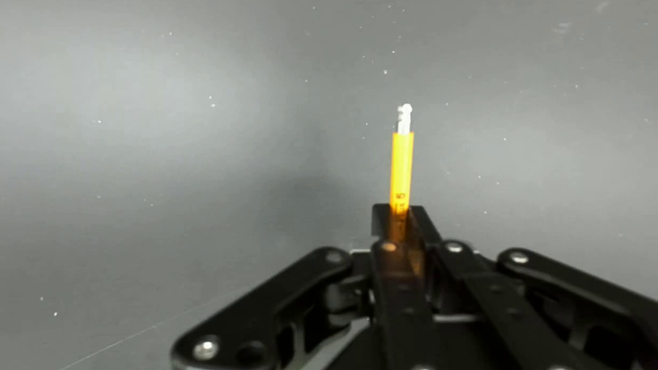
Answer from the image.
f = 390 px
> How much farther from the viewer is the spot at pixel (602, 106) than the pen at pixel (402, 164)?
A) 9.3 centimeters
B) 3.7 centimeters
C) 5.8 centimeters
A)
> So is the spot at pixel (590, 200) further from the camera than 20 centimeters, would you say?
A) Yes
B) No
A)
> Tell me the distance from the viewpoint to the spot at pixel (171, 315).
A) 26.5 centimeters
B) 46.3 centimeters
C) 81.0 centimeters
A)
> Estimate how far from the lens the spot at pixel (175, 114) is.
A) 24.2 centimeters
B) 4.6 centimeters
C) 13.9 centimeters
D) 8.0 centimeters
A)
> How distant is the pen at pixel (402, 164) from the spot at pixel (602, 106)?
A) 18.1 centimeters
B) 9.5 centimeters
A)
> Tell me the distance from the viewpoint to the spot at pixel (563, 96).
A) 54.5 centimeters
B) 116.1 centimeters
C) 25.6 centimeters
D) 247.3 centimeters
C)
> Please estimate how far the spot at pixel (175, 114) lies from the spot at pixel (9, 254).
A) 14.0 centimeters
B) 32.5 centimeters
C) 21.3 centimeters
A)
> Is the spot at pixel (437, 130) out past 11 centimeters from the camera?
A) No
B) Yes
B)
